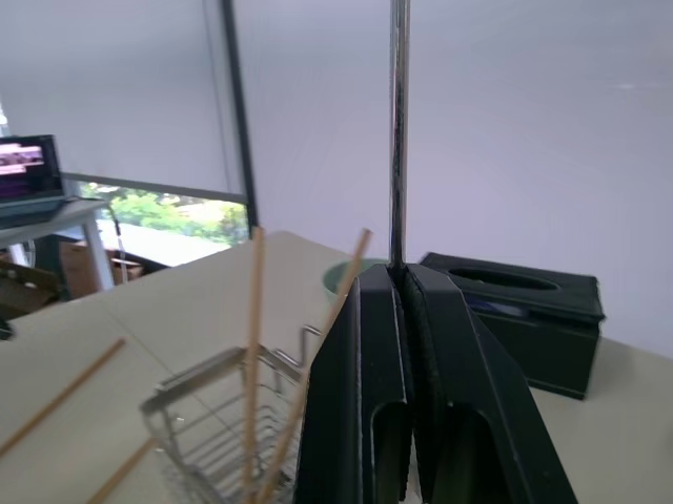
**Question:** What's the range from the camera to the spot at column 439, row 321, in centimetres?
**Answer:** 6.8 centimetres.

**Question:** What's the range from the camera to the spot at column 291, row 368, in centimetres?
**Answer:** 29.4 centimetres.

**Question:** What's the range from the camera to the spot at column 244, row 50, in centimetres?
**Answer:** 102.5 centimetres.

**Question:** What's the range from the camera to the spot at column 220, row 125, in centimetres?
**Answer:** 116.2 centimetres.

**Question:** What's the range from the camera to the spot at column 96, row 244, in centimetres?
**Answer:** 129.9 centimetres.

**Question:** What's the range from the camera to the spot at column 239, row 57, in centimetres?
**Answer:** 104.6 centimetres.

